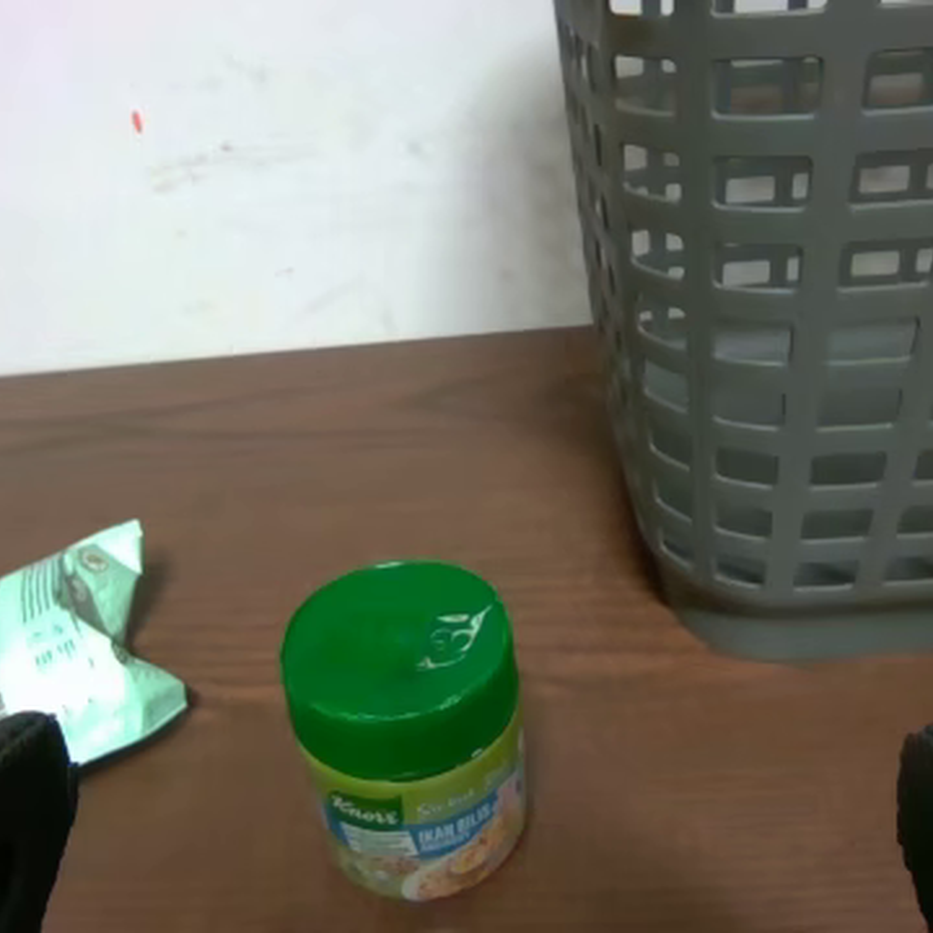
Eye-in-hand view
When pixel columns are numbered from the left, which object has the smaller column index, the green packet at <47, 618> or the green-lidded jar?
the green packet

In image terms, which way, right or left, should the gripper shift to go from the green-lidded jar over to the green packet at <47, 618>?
left

